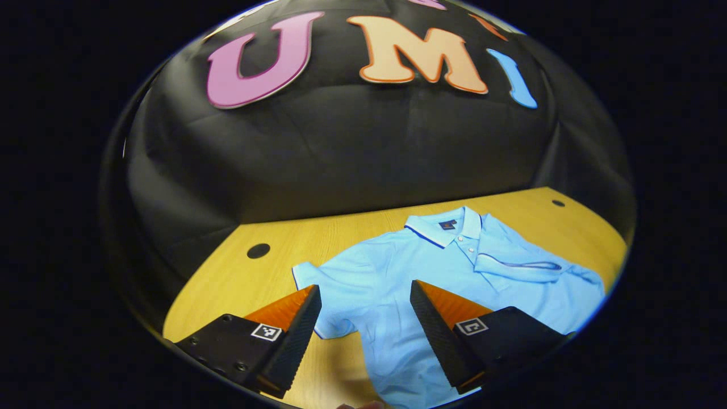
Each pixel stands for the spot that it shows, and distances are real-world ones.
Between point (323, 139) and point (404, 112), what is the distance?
0.18 meters

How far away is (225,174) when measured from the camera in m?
0.35

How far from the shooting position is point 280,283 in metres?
0.24

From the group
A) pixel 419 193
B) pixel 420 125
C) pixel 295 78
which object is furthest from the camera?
pixel 419 193

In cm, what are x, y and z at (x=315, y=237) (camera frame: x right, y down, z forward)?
(-9.9, 6.7, 36.4)

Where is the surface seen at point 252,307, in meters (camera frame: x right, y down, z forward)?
(-0.156, 0.157, 0.185)

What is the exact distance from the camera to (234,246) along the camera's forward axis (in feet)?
1.13

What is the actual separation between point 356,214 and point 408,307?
290mm

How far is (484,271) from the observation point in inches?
7.68

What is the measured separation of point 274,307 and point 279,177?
0.35 metres

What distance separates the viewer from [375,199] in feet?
1.41

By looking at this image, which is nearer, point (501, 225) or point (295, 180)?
point (501, 225)

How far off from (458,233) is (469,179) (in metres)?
0.21

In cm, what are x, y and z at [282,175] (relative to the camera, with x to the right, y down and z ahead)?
(-18.2, -8.5, 37.5)

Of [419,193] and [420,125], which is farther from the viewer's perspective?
[419,193]

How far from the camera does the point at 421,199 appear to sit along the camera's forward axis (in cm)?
43.9

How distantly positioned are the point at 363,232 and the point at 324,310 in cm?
20.2

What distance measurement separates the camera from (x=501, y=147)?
0.38 m

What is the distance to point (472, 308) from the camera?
0.09 meters

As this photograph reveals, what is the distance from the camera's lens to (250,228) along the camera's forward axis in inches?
16.65

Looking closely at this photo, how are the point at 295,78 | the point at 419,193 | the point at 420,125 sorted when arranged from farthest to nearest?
the point at 419,193, the point at 420,125, the point at 295,78

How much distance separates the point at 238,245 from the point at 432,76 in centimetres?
63.0

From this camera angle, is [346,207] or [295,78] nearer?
[295,78]
